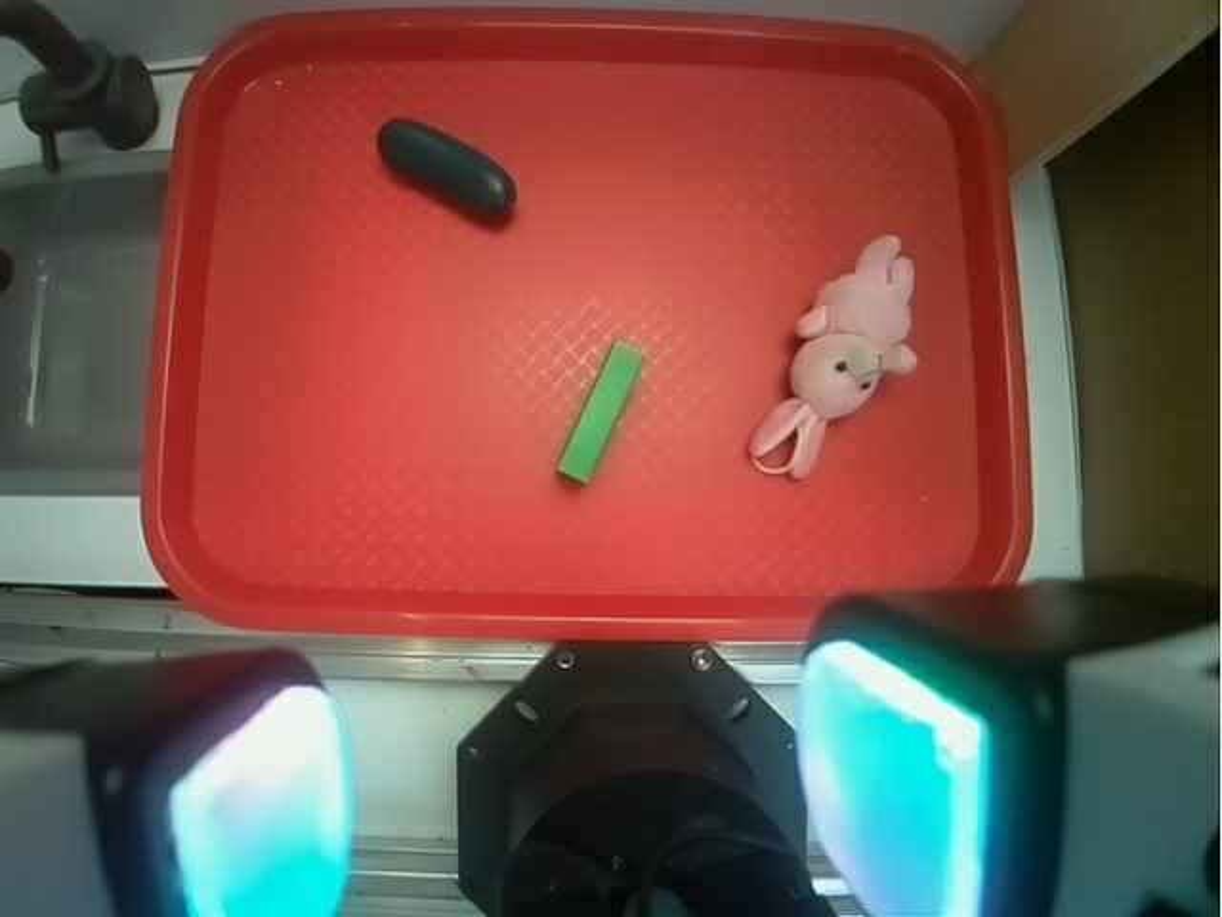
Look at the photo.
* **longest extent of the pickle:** 0.072 metres.
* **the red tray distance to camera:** 0.292 metres.
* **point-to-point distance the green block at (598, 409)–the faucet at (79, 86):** 0.294 metres.
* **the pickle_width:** 0.026 metres.
